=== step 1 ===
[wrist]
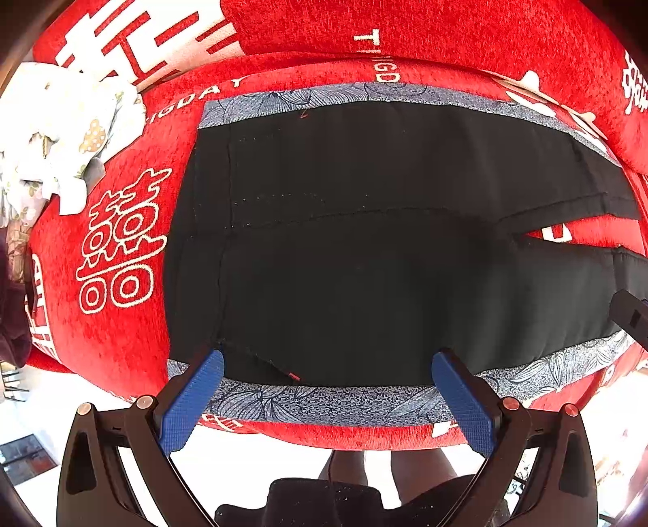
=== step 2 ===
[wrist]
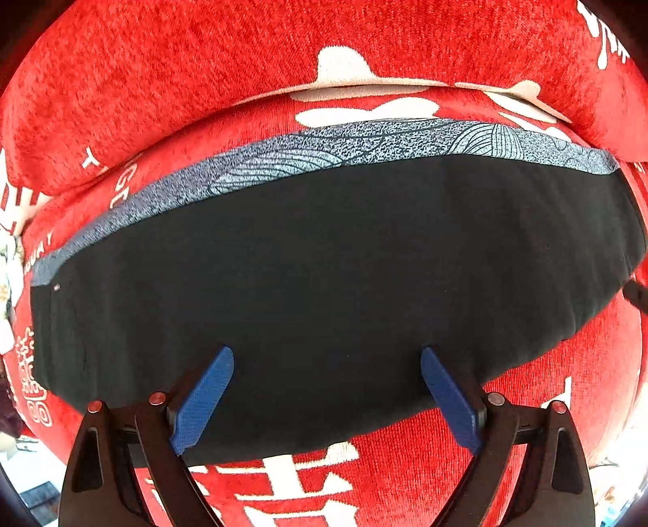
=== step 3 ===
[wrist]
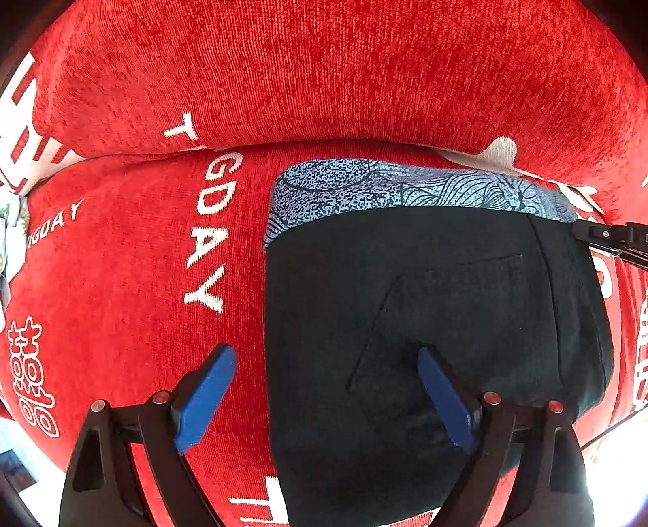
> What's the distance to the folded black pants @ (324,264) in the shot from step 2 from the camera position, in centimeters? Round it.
14 centimeters
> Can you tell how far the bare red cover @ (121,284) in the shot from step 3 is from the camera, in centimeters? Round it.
18 centimeters
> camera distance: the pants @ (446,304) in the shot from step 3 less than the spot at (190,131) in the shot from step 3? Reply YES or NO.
YES
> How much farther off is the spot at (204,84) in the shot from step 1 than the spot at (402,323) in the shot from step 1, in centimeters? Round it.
6 centimeters
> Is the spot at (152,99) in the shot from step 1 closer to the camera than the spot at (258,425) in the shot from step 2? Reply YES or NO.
NO
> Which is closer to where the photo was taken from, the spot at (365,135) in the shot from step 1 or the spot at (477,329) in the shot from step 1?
the spot at (477,329) in the shot from step 1
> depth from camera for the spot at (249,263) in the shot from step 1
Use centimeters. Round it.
16 centimeters
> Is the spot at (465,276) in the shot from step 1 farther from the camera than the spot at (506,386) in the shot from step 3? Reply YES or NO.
YES
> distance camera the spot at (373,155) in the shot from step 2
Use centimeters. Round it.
15 centimeters
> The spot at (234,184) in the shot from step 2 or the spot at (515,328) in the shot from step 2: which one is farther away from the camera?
the spot at (234,184) in the shot from step 2
